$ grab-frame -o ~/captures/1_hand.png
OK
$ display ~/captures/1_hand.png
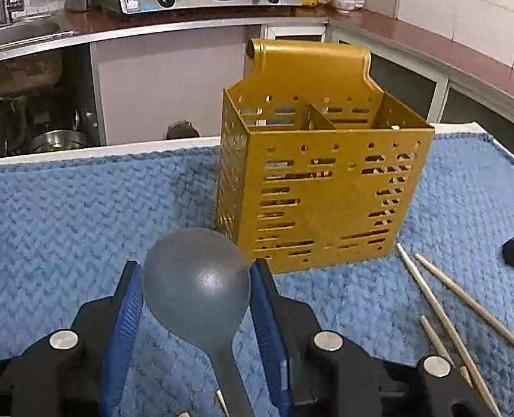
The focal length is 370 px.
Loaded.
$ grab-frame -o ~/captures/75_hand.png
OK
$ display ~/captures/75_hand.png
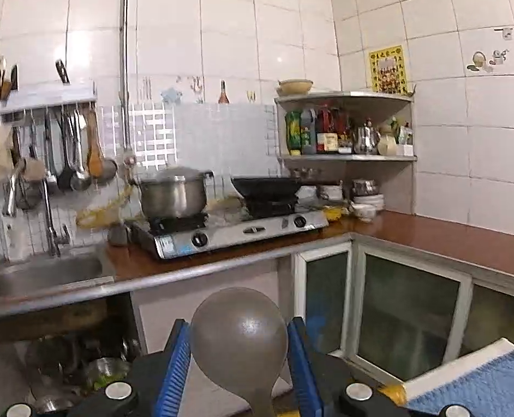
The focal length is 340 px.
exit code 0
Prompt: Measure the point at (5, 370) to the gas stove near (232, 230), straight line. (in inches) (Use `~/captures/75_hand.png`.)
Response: 41 inches

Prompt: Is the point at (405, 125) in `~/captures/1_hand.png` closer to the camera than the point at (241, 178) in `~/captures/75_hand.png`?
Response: yes

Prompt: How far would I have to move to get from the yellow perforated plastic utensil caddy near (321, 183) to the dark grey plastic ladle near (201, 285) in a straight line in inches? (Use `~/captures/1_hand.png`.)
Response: 6 inches

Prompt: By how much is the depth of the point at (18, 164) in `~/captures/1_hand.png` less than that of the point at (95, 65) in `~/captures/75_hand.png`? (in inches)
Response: 36 inches

